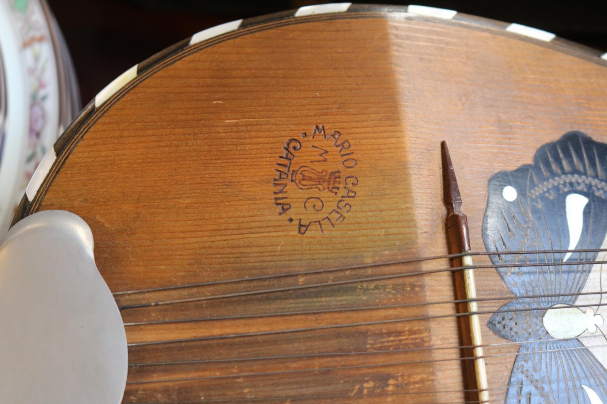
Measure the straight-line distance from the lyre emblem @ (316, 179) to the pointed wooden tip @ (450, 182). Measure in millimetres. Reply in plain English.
The 3D distance between the lyre emblem @ (316, 179) and the pointed wooden tip @ (450, 182) comes to 33 mm.
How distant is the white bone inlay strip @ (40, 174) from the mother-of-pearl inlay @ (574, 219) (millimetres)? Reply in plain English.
Measured in 3D, the distance from the mother-of-pearl inlay @ (574, 219) to the white bone inlay strip @ (40, 174) is 136 mm.
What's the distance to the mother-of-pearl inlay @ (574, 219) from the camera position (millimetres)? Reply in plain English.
From the viewpoint of this photo, the mother-of-pearl inlay @ (574, 219) is 167 mm away.
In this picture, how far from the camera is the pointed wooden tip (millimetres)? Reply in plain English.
The pointed wooden tip is at a depth of 157 mm.
